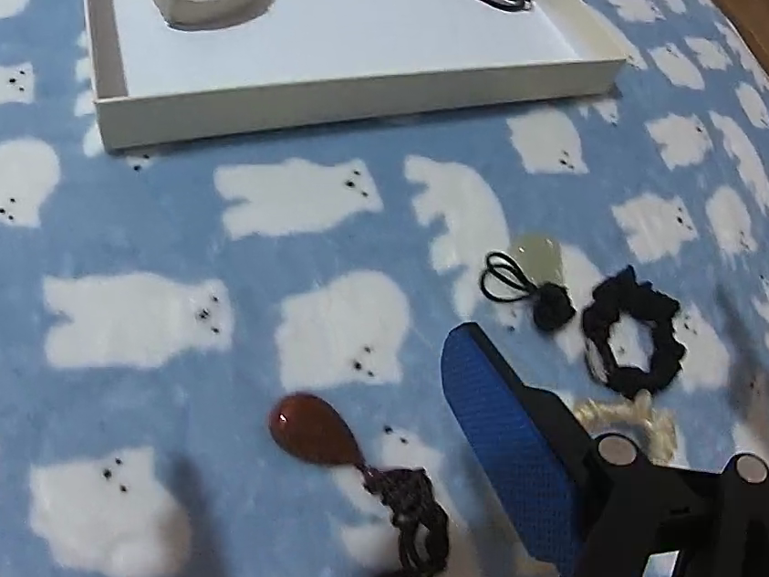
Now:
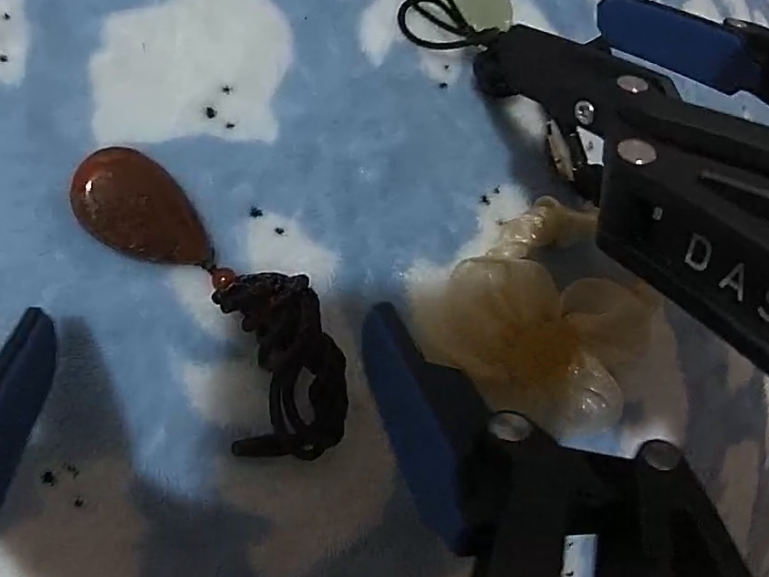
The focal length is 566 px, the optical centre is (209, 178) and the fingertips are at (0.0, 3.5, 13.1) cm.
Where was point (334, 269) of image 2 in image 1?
[440, 463]
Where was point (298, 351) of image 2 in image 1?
[419, 515]
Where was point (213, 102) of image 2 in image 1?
[359, 358]
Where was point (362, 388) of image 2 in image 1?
[459, 535]
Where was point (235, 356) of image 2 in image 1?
[376, 521]
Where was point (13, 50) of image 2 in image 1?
[222, 325]
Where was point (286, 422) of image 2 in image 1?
[410, 560]
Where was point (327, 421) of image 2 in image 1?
[436, 558]
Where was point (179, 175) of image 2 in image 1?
[339, 409]
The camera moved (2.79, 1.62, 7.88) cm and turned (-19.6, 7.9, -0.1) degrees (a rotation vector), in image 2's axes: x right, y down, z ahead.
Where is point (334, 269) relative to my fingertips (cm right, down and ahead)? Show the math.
Same point in image 1: (440, 463)
Lens distortion: too large to triangulate
Estimated depth ≈ 14.6 cm
Right of the camera = (x - centre x) * depth / focal length = (334 - 209) * 14.6 / 566 = 3.2 cm
Down from the camera = (y - centre y) * depth / focal length = (269 - 178) * 14.6 / 566 = 2.3 cm
Offset = (right, down, depth) - fingertips = (3.2, 2.3, 14.6) - (0.0, 3.5, 13.1) = (3.2, -1.2, 1.5) cm
Between the fingers? no
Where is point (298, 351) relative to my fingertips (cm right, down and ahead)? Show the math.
Same point in image 1: (419, 515)
Lens distortion: too large to triangulate
Estimated depth ≈ 12.8 cm
Right of the camera ≈ 2.1 cm
Down from the camera ≈ 4.1 cm
Offset = (right, down, depth) - fingertips = (2.1, 4.1, 12.8) - (0.0, 3.5, 13.1) = (2.1, 0.6, -0.3) cm
Between the fingers? maybe
